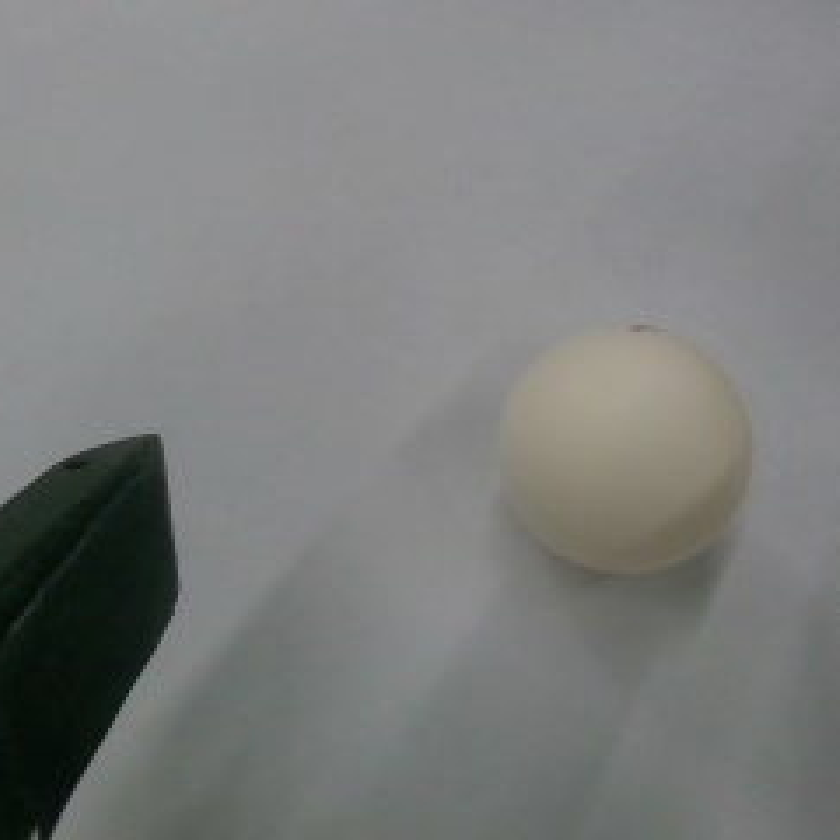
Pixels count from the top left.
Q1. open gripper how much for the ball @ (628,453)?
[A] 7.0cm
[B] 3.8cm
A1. [B] 3.8cm

